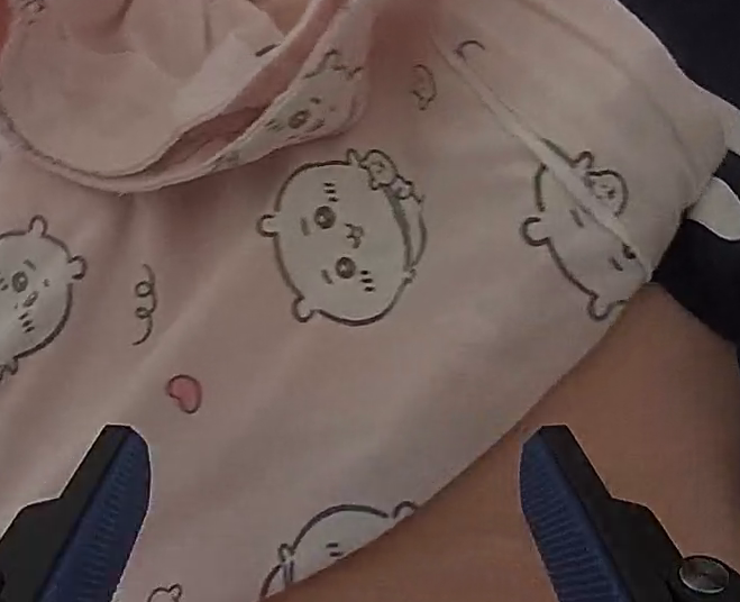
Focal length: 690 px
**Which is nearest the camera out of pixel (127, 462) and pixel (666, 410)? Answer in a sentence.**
Pixel (127, 462) sits closer.

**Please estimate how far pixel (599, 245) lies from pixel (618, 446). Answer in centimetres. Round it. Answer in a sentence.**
The distance is about 4 cm.

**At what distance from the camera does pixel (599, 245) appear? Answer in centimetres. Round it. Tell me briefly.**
Depth: 13 cm.

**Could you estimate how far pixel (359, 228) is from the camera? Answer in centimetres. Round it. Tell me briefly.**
14 cm, roughly.

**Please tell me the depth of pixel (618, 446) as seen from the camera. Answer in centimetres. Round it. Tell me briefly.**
Estimated at 13 cm.

